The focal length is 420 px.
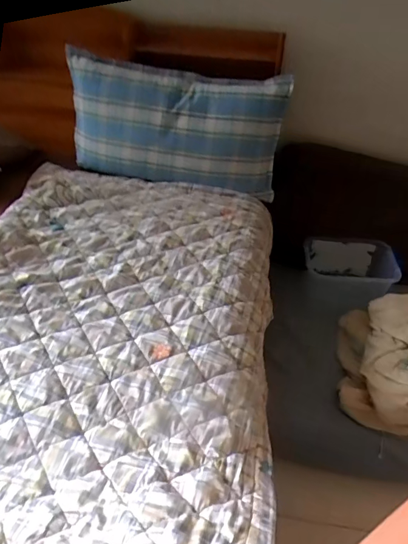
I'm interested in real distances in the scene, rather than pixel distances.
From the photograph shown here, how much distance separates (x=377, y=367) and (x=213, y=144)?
77.3 centimetres

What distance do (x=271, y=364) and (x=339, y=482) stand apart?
1.199 feet

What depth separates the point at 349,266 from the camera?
59.28 inches

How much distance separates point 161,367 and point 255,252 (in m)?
0.428

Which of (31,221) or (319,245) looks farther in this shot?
(319,245)

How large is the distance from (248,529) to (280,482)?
1.988 feet

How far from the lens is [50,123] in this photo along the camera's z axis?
137.4 cm

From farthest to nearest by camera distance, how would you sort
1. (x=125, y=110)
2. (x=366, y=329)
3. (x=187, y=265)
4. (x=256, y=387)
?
(x=366, y=329) > (x=125, y=110) > (x=187, y=265) > (x=256, y=387)

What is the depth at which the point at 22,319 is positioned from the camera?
89.8 cm

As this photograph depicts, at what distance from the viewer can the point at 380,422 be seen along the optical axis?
3.748 ft

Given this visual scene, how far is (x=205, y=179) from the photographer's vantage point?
124.1 centimetres

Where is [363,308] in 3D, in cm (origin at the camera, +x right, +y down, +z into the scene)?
(49.8, 11.5, 131.3)

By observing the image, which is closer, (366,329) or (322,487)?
(322,487)

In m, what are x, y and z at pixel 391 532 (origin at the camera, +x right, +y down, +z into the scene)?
(0.140, 0.195, 0.315)

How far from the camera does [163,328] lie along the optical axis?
0.929 m

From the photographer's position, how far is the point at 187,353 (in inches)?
34.77

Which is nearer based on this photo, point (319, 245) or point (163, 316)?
point (163, 316)

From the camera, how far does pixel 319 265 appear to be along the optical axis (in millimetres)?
1473

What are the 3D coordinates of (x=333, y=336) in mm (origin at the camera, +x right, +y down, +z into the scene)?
(408, 204, 1323)

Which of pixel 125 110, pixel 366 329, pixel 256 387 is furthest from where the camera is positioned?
pixel 366 329

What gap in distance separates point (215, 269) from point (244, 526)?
1.918 feet

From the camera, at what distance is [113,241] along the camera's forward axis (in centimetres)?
109.3

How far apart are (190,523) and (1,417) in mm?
400
